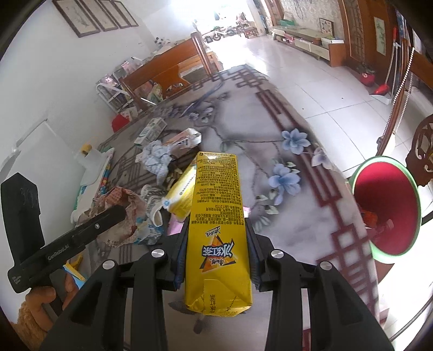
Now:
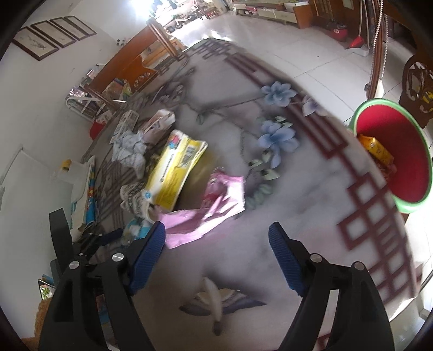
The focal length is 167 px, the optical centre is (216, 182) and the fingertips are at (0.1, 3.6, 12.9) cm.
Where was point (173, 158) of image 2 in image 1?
[194, 177]
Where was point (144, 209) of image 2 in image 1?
[153, 210]
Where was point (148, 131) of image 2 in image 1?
[176, 146]
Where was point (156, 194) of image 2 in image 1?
[173, 203]
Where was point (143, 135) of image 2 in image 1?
[171, 149]
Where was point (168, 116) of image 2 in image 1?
[195, 136]
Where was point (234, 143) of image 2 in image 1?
[248, 176]
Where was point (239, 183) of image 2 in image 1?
[246, 212]
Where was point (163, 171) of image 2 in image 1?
[184, 186]
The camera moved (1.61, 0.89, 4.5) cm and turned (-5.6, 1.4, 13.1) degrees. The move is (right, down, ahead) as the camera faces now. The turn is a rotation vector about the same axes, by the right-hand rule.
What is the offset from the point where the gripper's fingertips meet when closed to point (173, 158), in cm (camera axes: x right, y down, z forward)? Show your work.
In image 1: (194, 177)
Lens distortion: too large to triangulate
Estimated depth ~ 24.1 cm
Right of the camera ~ -6.4 cm
Down from the camera ~ -3.5 cm
From the fingertips = (right, down, depth) - fingertips = (-6.4, -3.5, 24.1) - (0.1, 3.6, 12.9) = (-6.5, -7.1, 11.2) cm
Between the fingers? no
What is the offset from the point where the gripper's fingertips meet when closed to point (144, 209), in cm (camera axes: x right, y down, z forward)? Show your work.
In image 1: (153, 210)
Lens distortion: too large to triangulate
Estimated depth ~ 23.9 cm
Right of the camera ~ -11.3 cm
Down from the camera ~ 4.3 cm
From the fingertips = (right, down, depth) - fingertips = (-11.3, 4.3, 23.9) - (0.1, 3.6, 12.9) = (-11.4, 0.7, 11.0) cm
Between the fingers? no
